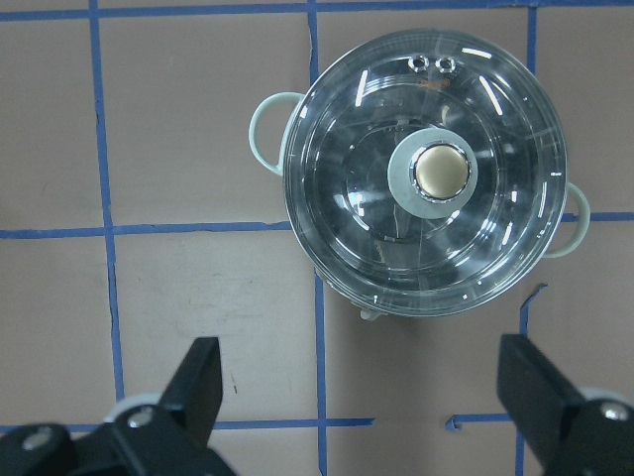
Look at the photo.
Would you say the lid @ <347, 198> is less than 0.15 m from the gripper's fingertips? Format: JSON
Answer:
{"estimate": false}
